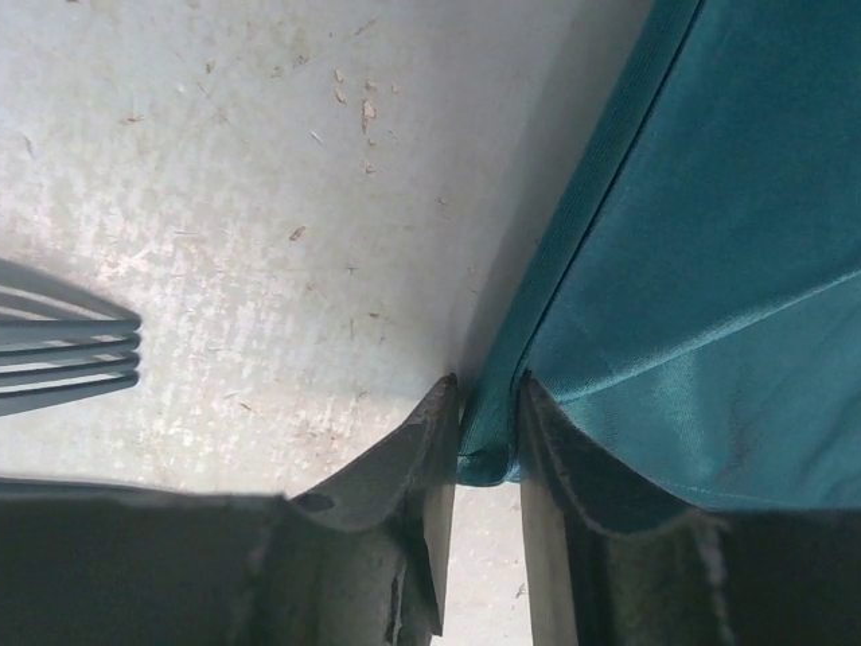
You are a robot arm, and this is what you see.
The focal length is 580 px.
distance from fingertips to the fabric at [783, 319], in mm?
Estimated at 88 millimetres.
